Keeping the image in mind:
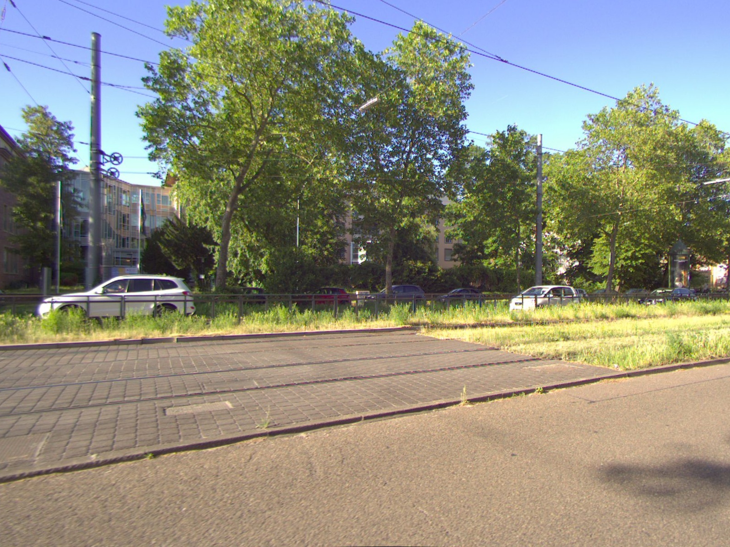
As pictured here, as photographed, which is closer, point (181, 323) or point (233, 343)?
point (233, 343)

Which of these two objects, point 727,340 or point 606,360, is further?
point 727,340

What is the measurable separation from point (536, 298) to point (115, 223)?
6793 centimetres

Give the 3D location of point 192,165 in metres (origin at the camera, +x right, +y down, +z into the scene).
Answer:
(-8.58, -5.19, 23.05)

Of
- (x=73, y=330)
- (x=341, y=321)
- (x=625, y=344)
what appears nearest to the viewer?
(x=625, y=344)

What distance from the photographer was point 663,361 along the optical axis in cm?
749

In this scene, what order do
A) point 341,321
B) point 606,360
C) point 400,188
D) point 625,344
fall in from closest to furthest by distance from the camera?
point 606,360 < point 625,344 < point 341,321 < point 400,188

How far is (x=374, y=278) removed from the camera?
43315mm

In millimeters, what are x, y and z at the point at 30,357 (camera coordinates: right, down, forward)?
(-5515, 1341, 7751)

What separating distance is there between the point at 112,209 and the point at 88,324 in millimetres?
66669

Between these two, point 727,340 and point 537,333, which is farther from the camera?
point 537,333

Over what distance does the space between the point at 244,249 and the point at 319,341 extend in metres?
31.2

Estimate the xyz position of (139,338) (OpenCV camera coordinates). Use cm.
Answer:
(-489, 138, 1008)

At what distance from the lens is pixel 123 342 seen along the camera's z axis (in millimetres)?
9698

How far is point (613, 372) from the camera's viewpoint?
6.77m

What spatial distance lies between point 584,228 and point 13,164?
48.9m

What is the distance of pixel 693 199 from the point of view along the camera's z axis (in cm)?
3808

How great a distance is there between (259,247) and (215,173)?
23.5 ft

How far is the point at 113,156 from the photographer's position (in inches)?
824

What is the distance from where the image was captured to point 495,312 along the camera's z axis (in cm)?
1546

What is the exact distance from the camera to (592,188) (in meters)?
34.5

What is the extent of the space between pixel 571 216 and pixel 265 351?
32828 mm

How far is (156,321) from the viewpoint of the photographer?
35.9 feet
